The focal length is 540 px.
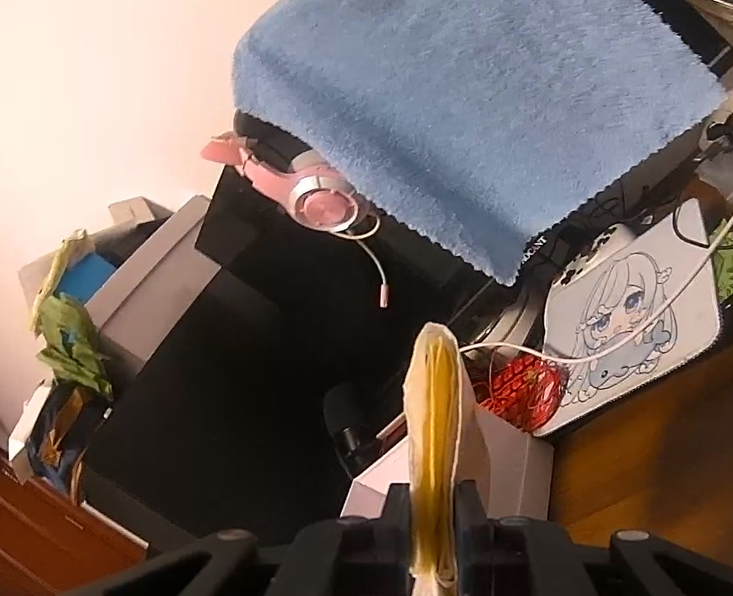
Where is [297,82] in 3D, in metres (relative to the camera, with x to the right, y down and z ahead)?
(-0.074, -0.218, 0.517)

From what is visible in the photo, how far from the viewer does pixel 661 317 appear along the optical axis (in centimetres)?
38.6

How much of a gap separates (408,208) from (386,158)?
0.179 feet

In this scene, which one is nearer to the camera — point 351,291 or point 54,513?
point 351,291

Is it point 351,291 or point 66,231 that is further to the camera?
point 66,231

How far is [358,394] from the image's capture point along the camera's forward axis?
2.276 feet

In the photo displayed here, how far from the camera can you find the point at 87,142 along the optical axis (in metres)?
0.88

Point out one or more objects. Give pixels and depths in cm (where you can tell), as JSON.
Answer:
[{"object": "shopping bag", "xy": [432, 409]}, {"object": "white box", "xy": [509, 468], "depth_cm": 43.9}, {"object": "blue towel", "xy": [479, 58], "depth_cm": 46.2}]

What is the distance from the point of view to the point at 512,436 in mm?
466

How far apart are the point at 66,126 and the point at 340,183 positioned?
0.67 metres

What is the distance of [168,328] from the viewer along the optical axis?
0.72 m

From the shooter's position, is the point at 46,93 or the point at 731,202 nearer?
the point at 731,202

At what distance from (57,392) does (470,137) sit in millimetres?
593

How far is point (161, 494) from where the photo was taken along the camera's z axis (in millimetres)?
579

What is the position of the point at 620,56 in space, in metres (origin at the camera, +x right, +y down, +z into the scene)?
(0.218, -0.226, 0.418)

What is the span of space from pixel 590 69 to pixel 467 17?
4.72 inches

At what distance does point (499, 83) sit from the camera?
470mm

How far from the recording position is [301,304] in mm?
745
